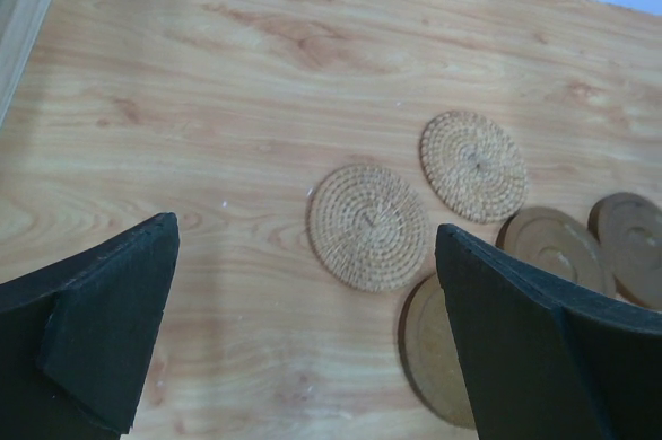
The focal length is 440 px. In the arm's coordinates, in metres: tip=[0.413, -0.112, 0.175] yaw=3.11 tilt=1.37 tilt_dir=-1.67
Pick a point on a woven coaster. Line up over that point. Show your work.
Woven coaster: at (366, 216)
Going straight down, the gripper lands at: (237, 312)
Error right in the picture ≈ 0.092 m
Error up in the picture ≈ 0.078 m
Picture right, in the arm's axes = (cos(yaw), sin(yaw)) = (cos(3.11), sin(3.11)) = (-1.000, 0.032)
Picture up, in the arm's axes = (-sin(yaw), cos(yaw)) = (-0.032, -1.000)
Move = error right × picture right + error up × picture up = 0.092 × (-1.000, 0.032) + 0.078 × (-0.032, -1.000) = (-0.094, -0.075) m
Target = tip + move = (0.413, -0.112) + (-0.094, -0.075) = (0.319, -0.187) m
Length of the move = √((-0.094)² + (-0.075)²) = 0.120 m
Lined up before the move (within 0.02 m)? 0.120 ≥ 0.02, so no
